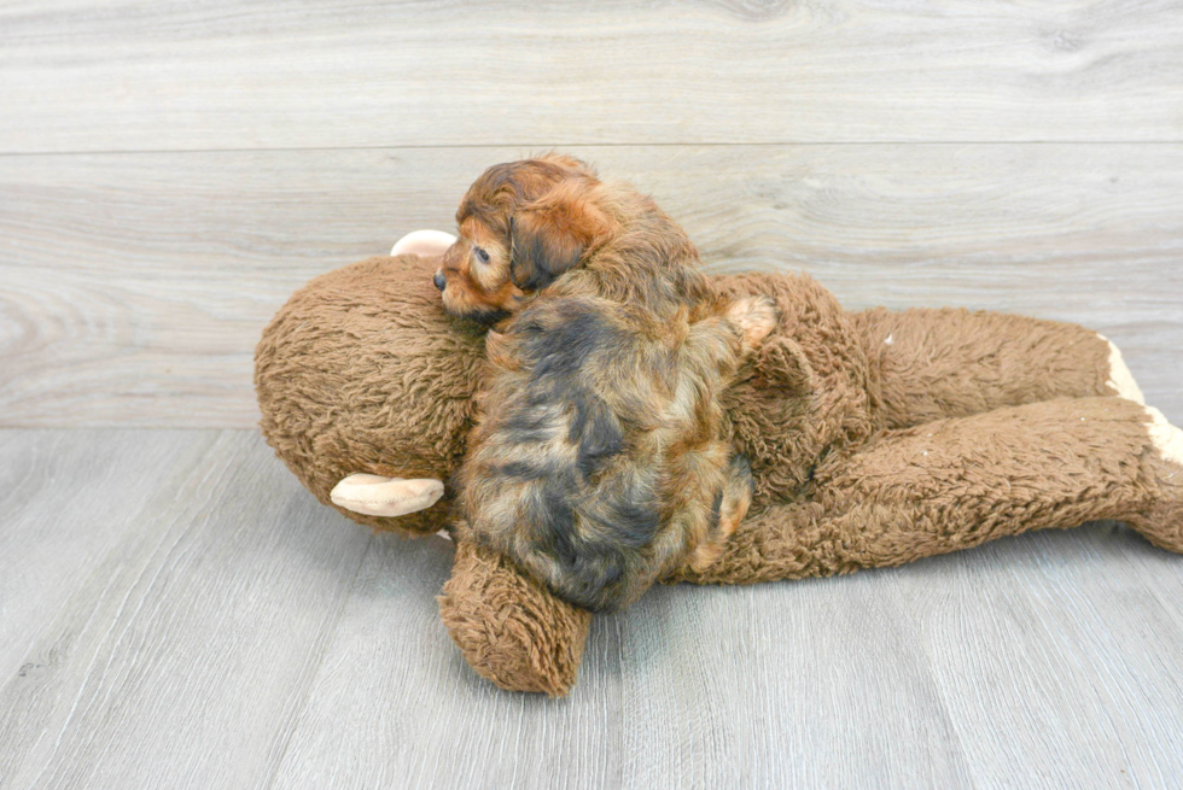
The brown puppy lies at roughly 62 centimetres from the camera.
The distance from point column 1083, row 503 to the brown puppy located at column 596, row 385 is 29 centimetres.
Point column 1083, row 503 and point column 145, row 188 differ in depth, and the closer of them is point column 1083, row 503.
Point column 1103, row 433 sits 70 centimetres from the camera.
